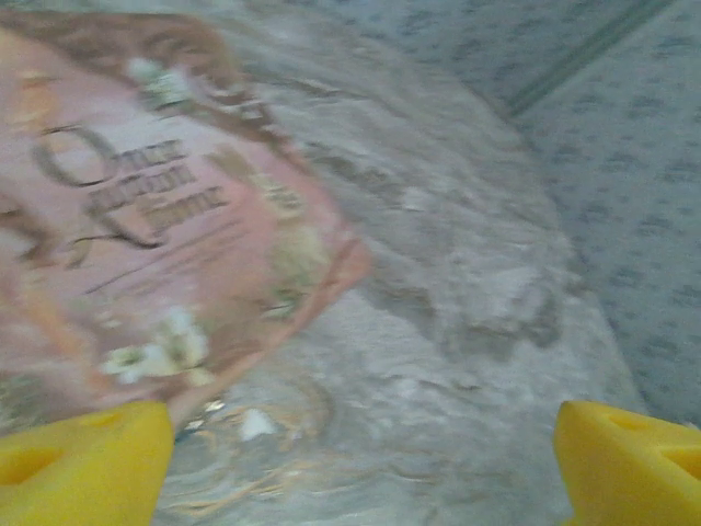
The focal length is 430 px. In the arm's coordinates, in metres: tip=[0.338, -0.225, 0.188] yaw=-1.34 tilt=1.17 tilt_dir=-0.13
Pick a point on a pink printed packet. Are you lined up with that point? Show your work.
Pink printed packet: pixel (173, 240)
Spot straight below the gripper: (127, 484)
Gap right in the image ~ -0.029 m, after correcting for the viewing angle (in raw pixels, the point is right of the landing spot)
Gap up in the image ~ 0.083 m
Image right, in the arm's axes = (cos(yaw), sin(yaw)) = (cos(-1.34), sin(-1.34)) = (0.229, -0.973)
Image up, in the arm's axes = (-sin(yaw), cos(yaw)) = (0.973, 0.229)
Move = gap right * image right + gap up * image up = -0.029 * (0.229, -0.973) + 0.083 * (0.973, 0.229) = (0.074, 0.047) m
Target = tip + move = (0.338, -0.225) + (0.074, 0.047) = (0.412, -0.178) m
Length of the move = sqrt(0.074**2 + 0.047**2) = 0.088 m
Lined up (within 0.02 m)? 0.088 >= 0.02, so no
